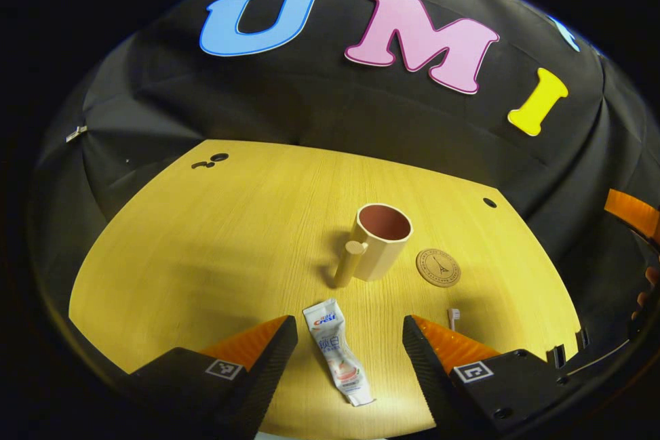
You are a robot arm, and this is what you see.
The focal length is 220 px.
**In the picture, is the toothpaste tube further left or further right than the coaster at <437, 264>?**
left

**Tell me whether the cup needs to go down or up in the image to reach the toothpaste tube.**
down

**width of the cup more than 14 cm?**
No

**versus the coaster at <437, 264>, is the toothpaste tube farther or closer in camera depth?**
closer

